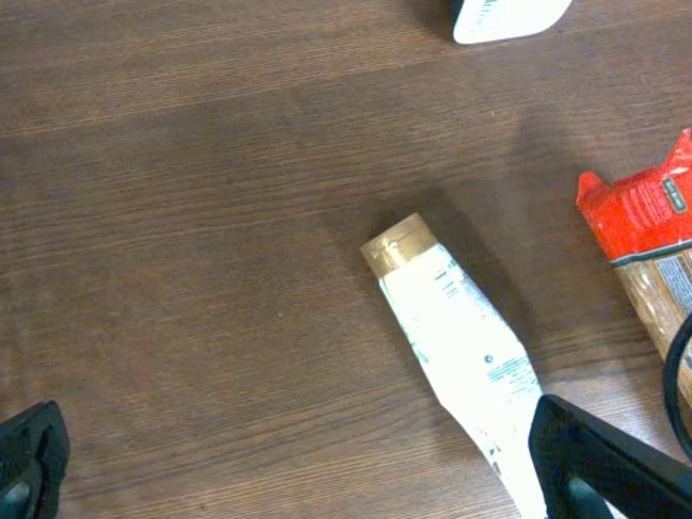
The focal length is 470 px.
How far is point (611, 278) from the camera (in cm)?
35.7
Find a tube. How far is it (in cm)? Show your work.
Location: (467, 346)
Opposite edges: (436, 393), (517, 339)
Apparent size = sqrt((517 - 436)^2 + (393 - 339)^2) = 97 px
Actual size ≈ 6.5 cm
Distance from the camera = focal length * actual size / apparent size = 470 * 6.5 / 97 = 31.5 cm
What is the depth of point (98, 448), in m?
0.327
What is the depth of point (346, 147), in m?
0.370
